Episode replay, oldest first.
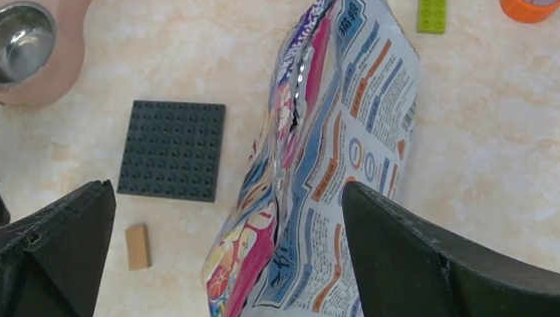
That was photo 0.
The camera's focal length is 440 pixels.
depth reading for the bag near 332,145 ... 29.9 cm
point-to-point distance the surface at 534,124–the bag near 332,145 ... 34.9 cm
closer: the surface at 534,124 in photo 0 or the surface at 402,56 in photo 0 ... the surface at 402,56 in photo 0
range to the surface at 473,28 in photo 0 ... 56.5 cm
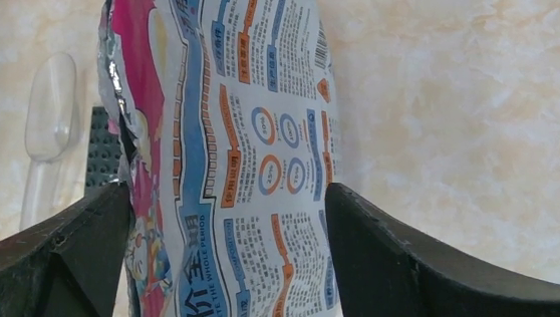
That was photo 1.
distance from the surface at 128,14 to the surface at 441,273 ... 13.5 cm
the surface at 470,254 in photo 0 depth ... 9.3 cm
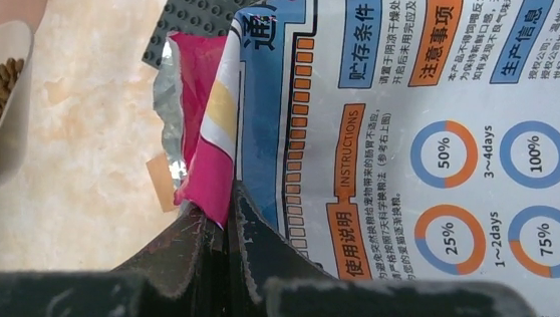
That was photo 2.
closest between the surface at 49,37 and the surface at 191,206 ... the surface at 191,206
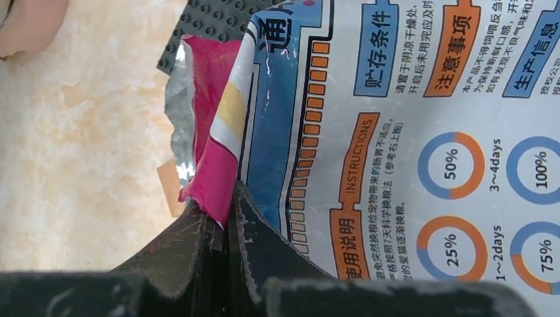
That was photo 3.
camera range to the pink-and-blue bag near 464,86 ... 18.4 cm
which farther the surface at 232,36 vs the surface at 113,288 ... the surface at 232,36
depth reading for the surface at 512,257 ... 19.3 cm
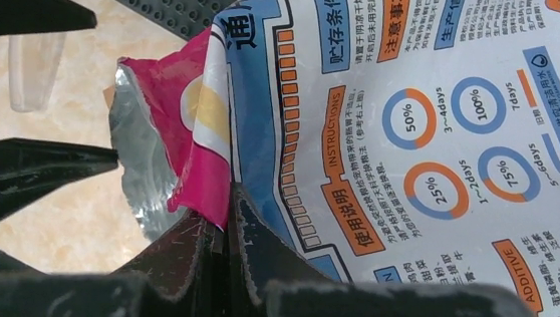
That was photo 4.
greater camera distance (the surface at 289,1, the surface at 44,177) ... the surface at 44,177
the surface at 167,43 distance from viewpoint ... 39.9 cm
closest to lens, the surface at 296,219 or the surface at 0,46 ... the surface at 296,219
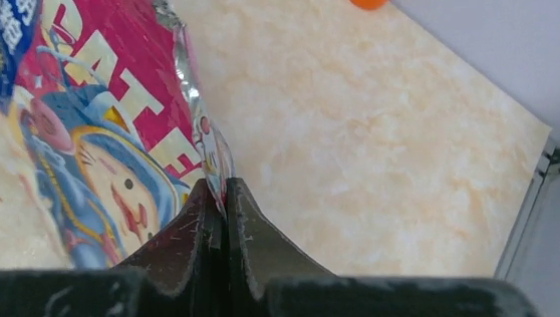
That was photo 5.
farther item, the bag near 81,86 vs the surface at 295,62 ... the surface at 295,62
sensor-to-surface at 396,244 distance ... 51.4 cm
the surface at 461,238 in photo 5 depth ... 54.4 cm
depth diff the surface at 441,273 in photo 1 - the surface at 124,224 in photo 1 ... -5.3 cm
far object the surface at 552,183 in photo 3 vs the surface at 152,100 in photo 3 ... the surface at 152,100 in photo 3
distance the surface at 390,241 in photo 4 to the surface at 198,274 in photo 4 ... 13.4 cm
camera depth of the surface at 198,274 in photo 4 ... 7.7 cm
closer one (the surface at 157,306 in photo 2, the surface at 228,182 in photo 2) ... the surface at 157,306 in photo 2
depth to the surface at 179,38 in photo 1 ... 19.6 cm
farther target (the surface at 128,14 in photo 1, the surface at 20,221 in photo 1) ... the surface at 20,221 in photo 1
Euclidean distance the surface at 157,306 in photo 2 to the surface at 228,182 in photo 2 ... 7.7 cm
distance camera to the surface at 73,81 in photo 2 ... 44.1 cm
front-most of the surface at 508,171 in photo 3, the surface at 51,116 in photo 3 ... the surface at 508,171 in photo 3
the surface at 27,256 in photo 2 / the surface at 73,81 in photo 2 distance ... 20.4 cm
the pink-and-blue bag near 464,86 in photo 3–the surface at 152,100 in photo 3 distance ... 31.6 cm
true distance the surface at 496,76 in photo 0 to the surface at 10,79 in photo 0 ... 65.2 cm
